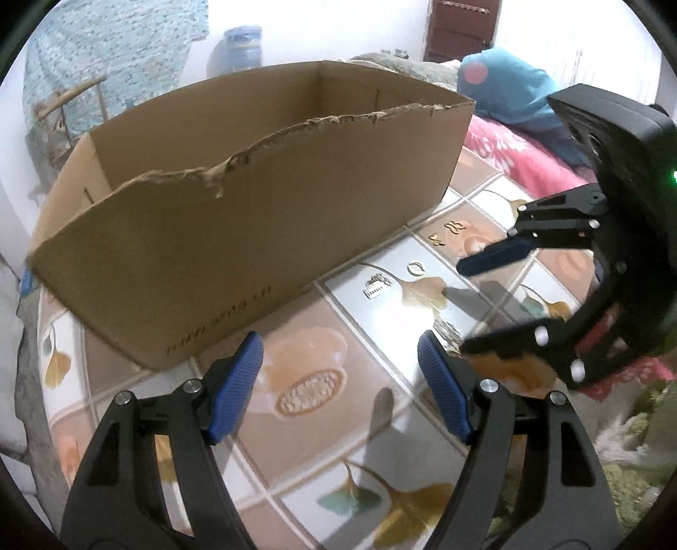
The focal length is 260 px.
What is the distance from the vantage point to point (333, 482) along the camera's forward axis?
0.10 metres

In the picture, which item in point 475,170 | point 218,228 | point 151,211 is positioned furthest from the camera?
point 475,170

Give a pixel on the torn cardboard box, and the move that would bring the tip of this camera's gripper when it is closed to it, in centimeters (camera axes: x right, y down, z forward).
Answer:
(254,212), offset (-3.6, -5.8, -2.8)

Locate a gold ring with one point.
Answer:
(415, 268)

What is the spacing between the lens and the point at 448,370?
8.0 centimetres

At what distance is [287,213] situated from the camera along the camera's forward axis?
118mm

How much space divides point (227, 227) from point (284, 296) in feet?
0.26

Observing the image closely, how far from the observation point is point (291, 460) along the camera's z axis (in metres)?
0.11

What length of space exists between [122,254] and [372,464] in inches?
5.84

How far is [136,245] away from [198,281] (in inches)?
1.48

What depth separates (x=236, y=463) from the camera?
101 mm

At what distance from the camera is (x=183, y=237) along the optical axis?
0.277 feet

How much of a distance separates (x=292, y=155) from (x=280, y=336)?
106mm

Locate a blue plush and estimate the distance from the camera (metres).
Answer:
[508, 94], 0.392 metres

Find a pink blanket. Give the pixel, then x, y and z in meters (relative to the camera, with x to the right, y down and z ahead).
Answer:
[508,148], at (0.287, -0.206, 0.340)

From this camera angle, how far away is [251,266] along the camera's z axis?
0.12 meters

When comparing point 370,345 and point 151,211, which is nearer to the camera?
point 151,211

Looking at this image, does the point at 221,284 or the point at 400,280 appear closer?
the point at 221,284

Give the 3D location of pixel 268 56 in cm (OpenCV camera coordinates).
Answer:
(-50.2, -147.8, 130.0)

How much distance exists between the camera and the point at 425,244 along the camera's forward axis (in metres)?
0.21

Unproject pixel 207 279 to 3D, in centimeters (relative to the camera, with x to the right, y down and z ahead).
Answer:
(-6.1, 0.5, 10.8)
